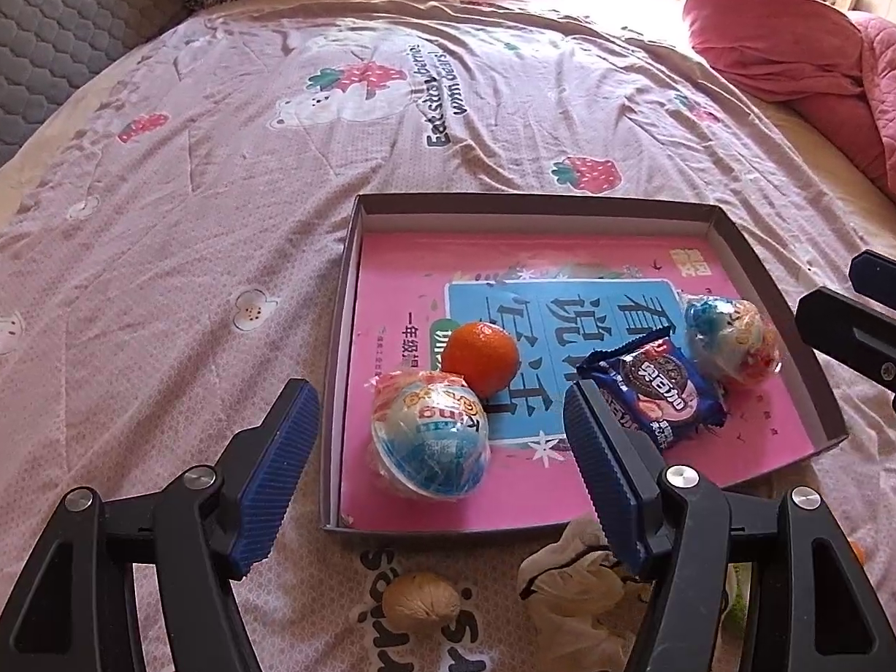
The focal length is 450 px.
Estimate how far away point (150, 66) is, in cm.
53.2
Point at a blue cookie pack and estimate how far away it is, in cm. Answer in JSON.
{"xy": [657, 393], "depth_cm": 21.6}
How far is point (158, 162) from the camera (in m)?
0.37
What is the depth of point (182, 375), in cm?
22.6
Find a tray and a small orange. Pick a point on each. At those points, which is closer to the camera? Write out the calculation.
Tray: pixel (418, 254), depth ~ 31.4 cm
Small orange: pixel (479, 353), depth ~ 21.9 cm
Compare the depths: 21.9 < 31.4
Closer: small orange
